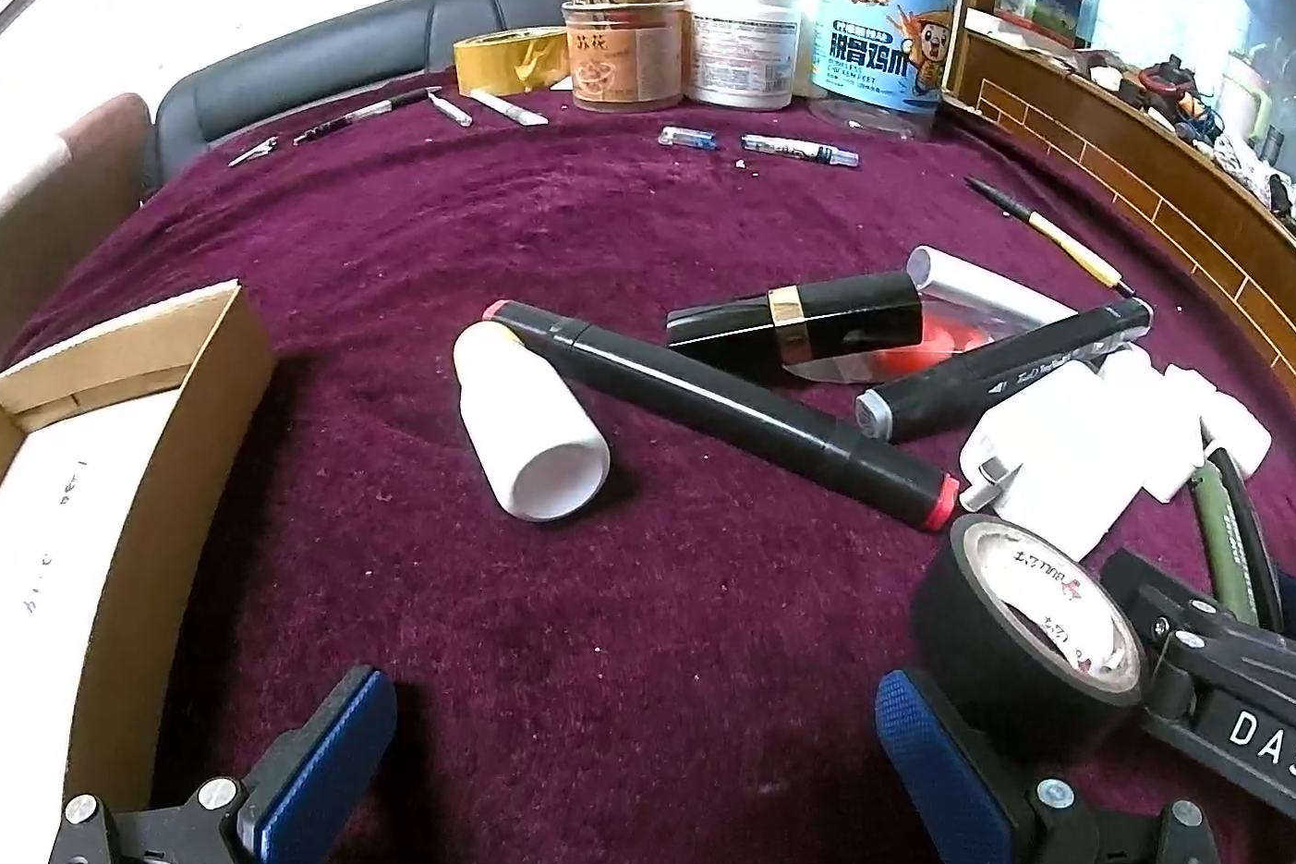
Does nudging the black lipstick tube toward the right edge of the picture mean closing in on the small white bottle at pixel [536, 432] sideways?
no
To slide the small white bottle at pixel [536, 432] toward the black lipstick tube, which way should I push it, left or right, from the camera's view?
right
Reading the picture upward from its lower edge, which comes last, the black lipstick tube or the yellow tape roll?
the yellow tape roll
